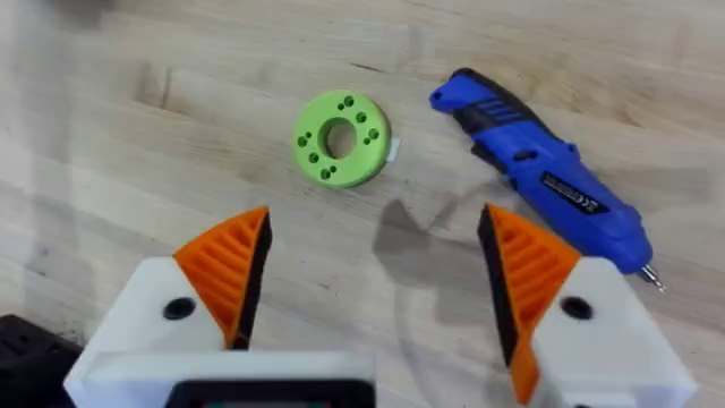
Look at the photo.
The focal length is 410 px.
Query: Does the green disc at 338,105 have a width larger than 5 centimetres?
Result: yes
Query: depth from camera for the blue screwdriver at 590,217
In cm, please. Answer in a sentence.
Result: In this image, the depth of the blue screwdriver at 590,217 is roughly 29.8 centimetres.
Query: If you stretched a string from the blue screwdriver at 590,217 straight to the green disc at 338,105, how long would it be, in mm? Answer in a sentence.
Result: The vector from the blue screwdriver at 590,217 to the green disc at 338,105 has a length of 225 millimetres.
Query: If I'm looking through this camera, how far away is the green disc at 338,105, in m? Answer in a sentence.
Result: Along the camera's viewing axis, the green disc at 338,105 is 0.377 metres out.
